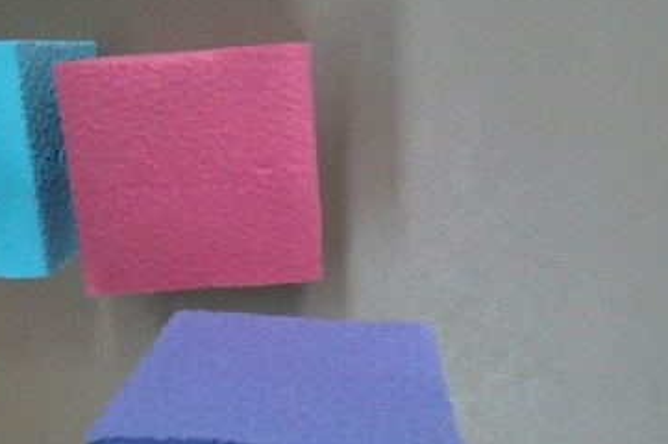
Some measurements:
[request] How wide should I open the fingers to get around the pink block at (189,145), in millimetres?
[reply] 59 millimetres
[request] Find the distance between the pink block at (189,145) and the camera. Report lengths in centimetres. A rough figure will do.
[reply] 17 centimetres
